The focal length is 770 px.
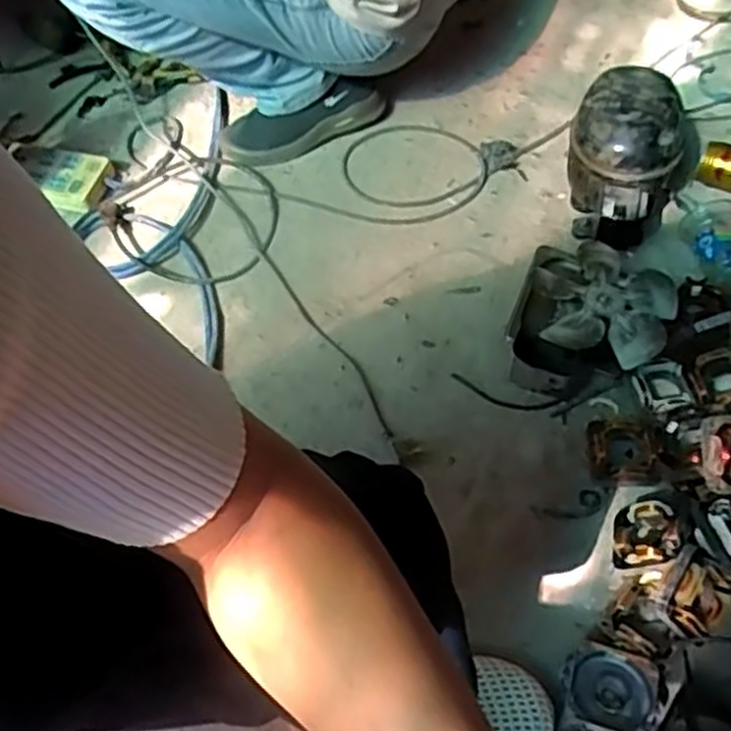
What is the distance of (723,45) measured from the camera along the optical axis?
4.276ft

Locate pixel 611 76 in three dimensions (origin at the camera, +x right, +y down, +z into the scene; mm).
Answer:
(324, -381, 1012)

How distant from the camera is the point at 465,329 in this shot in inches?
40.80

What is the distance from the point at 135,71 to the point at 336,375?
70.8 cm

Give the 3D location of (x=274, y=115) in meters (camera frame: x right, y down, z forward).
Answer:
(-0.142, -0.390, 1.199)

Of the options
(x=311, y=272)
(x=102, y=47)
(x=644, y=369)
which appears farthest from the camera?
(x=102, y=47)

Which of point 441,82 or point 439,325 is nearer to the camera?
point 439,325

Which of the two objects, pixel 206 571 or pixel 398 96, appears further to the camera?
pixel 398 96

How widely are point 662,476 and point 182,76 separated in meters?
0.981

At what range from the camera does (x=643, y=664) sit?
0.775 m

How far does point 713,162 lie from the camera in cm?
110.8

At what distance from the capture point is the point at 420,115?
1.243 metres

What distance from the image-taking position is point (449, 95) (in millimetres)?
1263

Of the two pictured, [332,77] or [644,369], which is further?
[332,77]

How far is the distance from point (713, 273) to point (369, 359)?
0.470 m

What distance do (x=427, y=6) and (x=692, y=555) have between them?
0.773 m

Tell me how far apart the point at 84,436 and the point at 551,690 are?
672 millimetres

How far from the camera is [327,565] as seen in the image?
1.034 feet

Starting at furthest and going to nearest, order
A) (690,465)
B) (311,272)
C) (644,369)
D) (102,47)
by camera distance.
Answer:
(102,47) > (311,272) > (644,369) > (690,465)

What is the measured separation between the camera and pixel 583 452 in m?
0.925

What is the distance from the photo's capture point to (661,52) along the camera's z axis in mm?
1323

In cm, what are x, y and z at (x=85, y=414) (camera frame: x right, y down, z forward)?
(-8.9, 1.5, 24.5)

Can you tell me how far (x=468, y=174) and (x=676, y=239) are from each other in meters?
0.318
